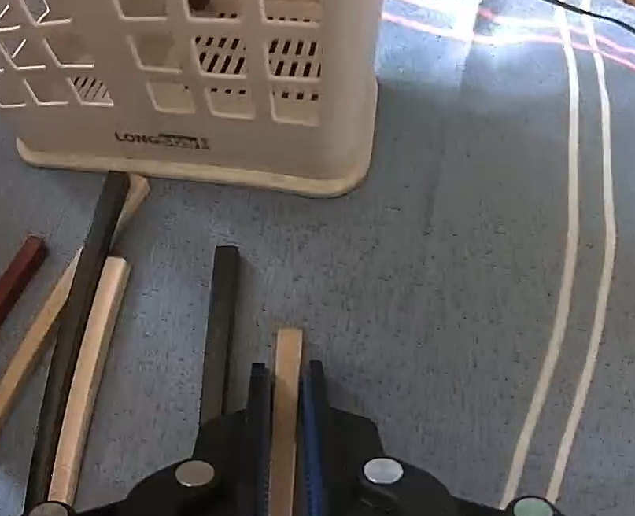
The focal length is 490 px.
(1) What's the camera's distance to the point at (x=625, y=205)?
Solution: 5.9 inches
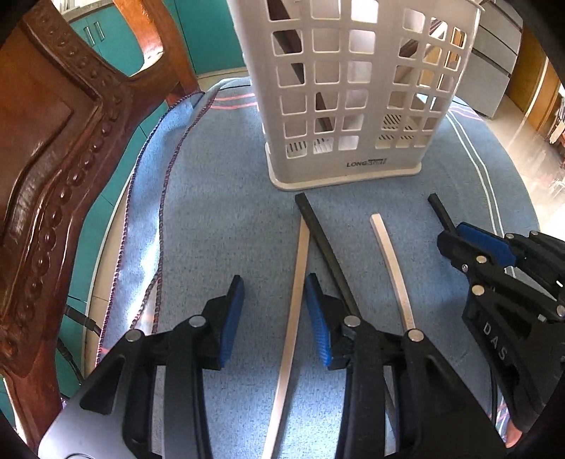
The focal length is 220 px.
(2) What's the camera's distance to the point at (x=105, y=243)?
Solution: 27.5 inches
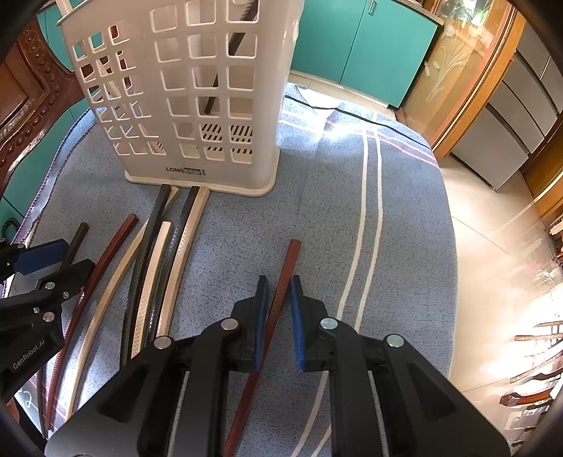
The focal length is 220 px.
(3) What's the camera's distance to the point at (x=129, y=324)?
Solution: 4.0 inches
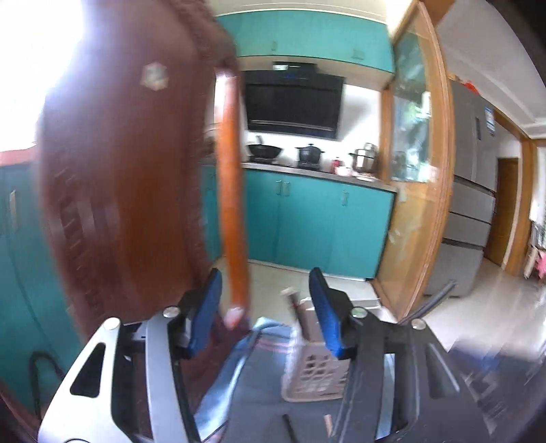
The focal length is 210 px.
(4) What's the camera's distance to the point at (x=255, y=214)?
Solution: 61.6 inches
